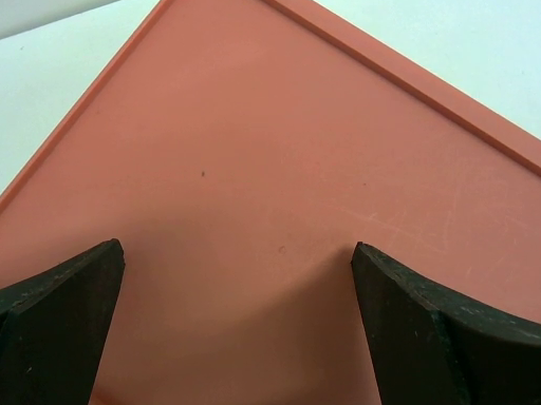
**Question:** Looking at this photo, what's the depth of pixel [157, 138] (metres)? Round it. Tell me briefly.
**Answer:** Depth: 0.16 m.

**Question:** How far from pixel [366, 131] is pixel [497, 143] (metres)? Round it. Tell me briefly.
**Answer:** Close to 0.05 m.

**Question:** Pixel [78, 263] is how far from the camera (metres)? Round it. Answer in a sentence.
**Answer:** It's 0.12 m away.

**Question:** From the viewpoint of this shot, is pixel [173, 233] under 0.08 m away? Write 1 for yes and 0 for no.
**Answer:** 0

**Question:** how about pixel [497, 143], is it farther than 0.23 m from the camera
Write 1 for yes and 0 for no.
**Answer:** 0

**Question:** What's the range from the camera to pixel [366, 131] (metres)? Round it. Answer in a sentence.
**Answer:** It's about 0.17 m away.

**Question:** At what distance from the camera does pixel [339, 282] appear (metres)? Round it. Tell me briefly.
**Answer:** Approximately 0.16 m.

